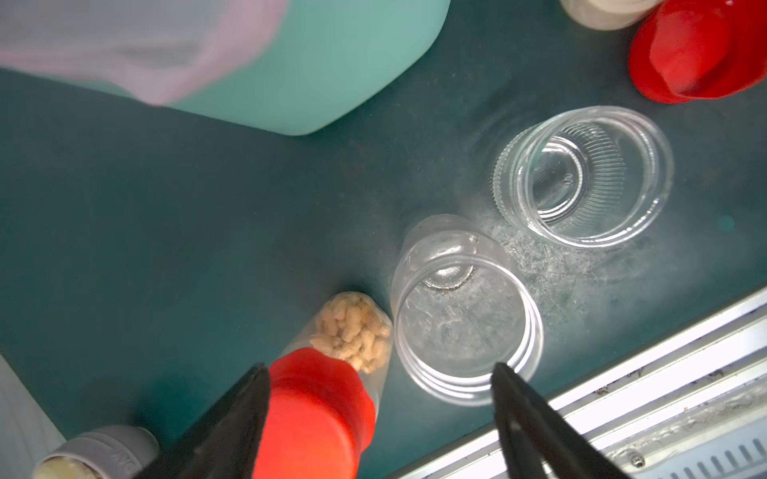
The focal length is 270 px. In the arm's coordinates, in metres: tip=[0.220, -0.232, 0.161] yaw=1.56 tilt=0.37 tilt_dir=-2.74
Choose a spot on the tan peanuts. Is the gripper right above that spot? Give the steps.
Tan peanuts: at (352, 328)
Where the gripper would land: (405, 267)
Offset right in the image ≈ -0.035 m
Offset up in the image ≈ -0.030 m
Image right, in the arm's axes = (cos(yaw), sin(yaw)) = (cos(1.56), sin(1.56)) = (0.011, 1.000)
Image up, in the arm's axes = (-sin(yaw), cos(yaw)) = (-1.000, 0.011)
Move = offset right * image right + offset up * image up = -0.035 * (0.011, 1.000) + (-0.030) * (-1.000, 0.011) = (0.030, -0.035) m
New position = tip + move = (0.220, -0.232) + (0.030, -0.035) = (0.250, -0.267) m
Length of the move = sqrt(0.030^2 + (-0.035)^2) = 0.046 m
Lined up (within 0.02 m)? 0.046 >= 0.02, so no
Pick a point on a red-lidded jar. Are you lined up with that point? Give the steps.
Red-lidded jar: at (315, 406)
Where the gripper would land: (405, 267)
Offset right in the image ≈ -0.034 m
Offset up in the image ≈ -0.031 m
Image right, in the arm's axes = (cos(yaw), sin(yaw)) = (cos(1.56), sin(1.56)) = (0.011, 1.000)
Image up, in the arm's axes = (-sin(yaw), cos(yaw)) = (-1.000, 0.011)
Move = offset right * image right + offset up * image up = -0.034 * (0.011, 1.000) + (-0.031) * (-1.000, 0.011) = (0.031, -0.034) m
New position = tip + move = (0.220, -0.232) + (0.031, -0.034) = (0.251, -0.266) m
Length of the move = sqrt(0.031^2 + (-0.034)^2) = 0.046 m
Lined up (within 0.02 m)? 0.046 >= 0.02, so no
